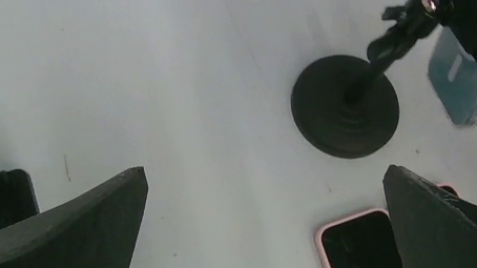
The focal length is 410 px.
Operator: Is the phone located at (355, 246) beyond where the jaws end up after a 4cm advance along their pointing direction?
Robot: Yes
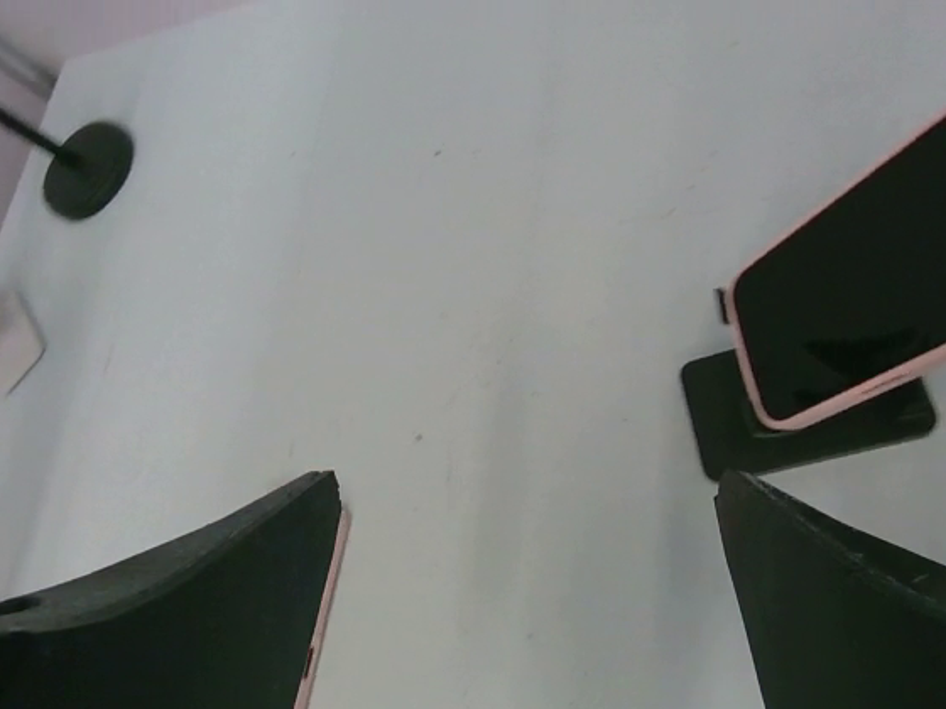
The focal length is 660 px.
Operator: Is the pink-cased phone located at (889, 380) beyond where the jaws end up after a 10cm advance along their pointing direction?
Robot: No
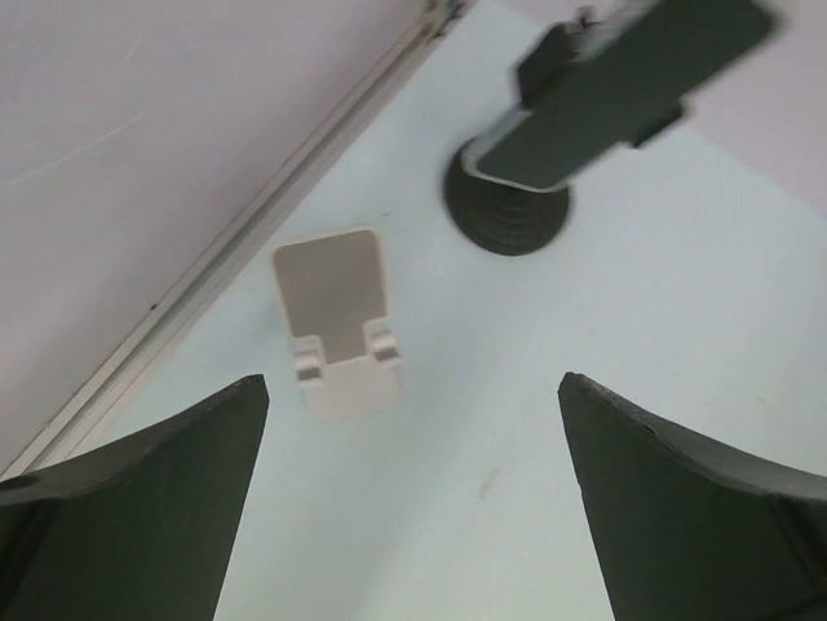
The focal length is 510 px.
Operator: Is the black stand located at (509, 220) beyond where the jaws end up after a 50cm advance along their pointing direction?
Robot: No
